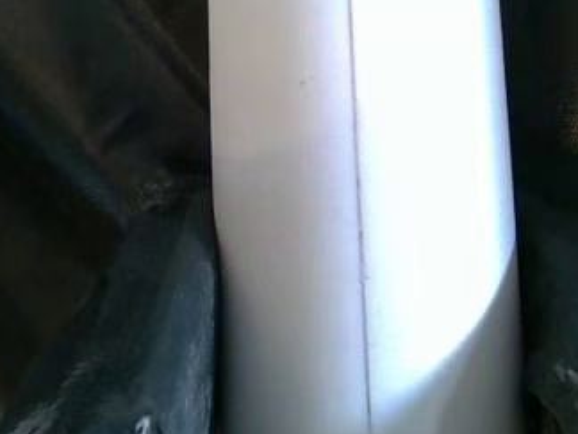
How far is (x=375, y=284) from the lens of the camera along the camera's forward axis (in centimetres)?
7.1

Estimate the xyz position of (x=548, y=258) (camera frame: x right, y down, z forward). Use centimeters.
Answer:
(2.7, 0.4, 7.6)

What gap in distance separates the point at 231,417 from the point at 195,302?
0.016 m

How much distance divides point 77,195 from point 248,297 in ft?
0.139

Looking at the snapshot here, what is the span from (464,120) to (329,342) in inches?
1.04

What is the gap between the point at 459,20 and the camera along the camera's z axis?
2.94 inches

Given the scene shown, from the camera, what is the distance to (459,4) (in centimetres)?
7.5

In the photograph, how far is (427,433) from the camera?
0.071 meters

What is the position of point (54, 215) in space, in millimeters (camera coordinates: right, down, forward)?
(-36, 0, 111)

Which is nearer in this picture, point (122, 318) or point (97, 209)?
point (122, 318)

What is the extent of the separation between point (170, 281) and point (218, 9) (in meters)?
0.030

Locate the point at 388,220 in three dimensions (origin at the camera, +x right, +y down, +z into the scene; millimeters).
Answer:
(10, 0, 71)

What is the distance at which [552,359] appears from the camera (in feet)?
0.220

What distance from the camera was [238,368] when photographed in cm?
7.9

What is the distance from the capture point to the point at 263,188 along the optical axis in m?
0.075

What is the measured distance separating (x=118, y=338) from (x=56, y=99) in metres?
0.052

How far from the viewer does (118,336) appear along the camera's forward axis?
2.63 inches

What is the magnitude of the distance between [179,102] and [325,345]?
0.043m

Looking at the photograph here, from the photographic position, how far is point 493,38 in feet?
0.258

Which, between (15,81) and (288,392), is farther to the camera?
(15,81)
